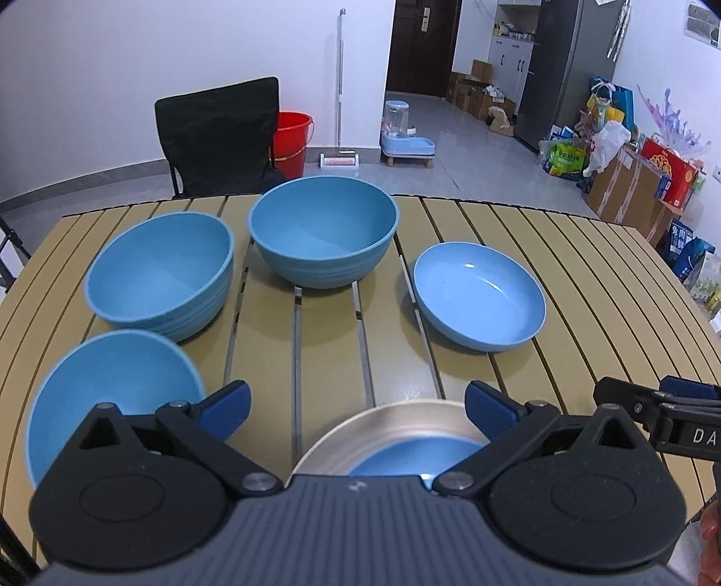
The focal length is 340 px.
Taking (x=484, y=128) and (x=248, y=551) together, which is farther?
(x=484, y=128)

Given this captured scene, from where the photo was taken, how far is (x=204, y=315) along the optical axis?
25.0 centimetres

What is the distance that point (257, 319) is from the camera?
0.303 meters

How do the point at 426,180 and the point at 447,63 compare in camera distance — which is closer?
the point at 426,180

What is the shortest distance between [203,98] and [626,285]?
993mm

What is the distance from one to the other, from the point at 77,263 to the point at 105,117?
1616 millimetres

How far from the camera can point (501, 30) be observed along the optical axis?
101.77 inches

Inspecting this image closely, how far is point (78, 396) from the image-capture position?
0.178 metres

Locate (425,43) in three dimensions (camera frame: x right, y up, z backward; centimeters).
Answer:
(72.1, 287.0, -284.5)

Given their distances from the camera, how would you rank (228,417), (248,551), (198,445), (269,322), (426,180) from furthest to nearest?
(426,180) > (269,322) > (228,417) > (198,445) > (248,551)

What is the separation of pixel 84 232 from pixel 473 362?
565mm

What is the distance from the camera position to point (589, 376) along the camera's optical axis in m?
0.281

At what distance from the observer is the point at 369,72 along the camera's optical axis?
1328 mm

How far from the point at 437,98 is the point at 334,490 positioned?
4143 mm

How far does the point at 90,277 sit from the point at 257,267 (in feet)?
0.585

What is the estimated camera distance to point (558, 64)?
5.667 ft

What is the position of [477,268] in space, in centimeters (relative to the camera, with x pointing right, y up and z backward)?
(12.9, 3.9, -35.4)

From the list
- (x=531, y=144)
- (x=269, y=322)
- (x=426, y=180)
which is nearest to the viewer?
(x=269, y=322)

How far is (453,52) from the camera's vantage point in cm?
293.6

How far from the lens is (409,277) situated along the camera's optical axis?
360mm

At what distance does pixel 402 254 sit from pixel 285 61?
1.417 m

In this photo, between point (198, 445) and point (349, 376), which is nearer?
point (198, 445)

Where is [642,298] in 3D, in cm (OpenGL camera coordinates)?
(42.7, 0.9, -37.7)
